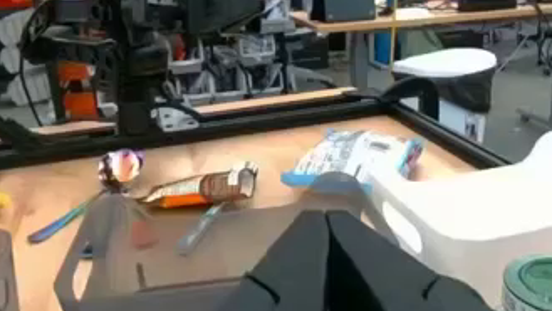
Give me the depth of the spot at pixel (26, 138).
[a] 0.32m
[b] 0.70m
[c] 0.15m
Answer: [b]
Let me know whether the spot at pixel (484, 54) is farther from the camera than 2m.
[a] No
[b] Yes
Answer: [b]
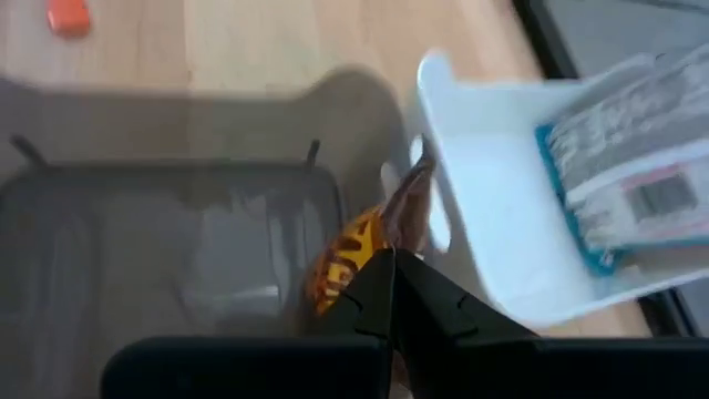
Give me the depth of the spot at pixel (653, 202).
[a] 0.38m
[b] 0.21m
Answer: [b]
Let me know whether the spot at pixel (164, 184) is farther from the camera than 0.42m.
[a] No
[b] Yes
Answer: [a]
